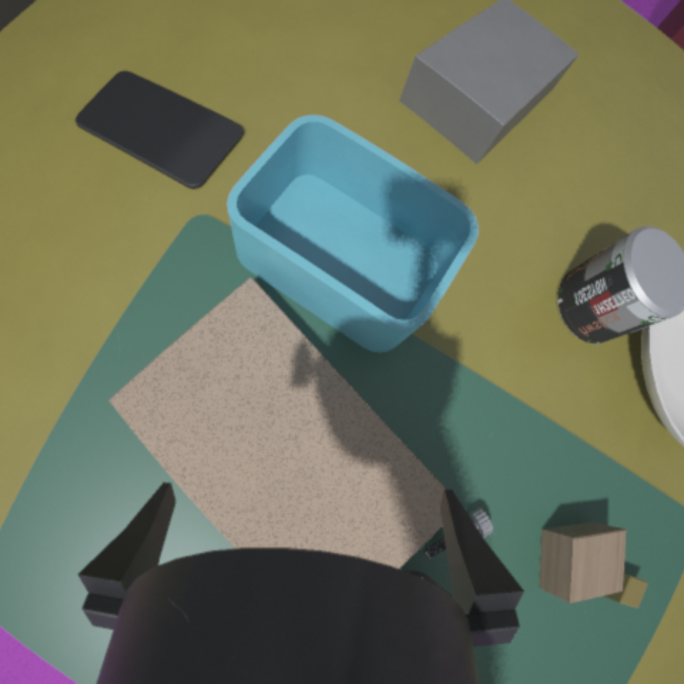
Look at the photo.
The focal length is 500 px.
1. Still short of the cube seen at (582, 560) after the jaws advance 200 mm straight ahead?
No
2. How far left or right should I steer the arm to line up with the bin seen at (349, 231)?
Right 17 mm
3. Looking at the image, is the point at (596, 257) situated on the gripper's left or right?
Right
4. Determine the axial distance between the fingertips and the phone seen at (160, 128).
339 mm
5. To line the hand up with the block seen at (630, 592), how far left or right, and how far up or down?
Right 267 mm; down 245 mm
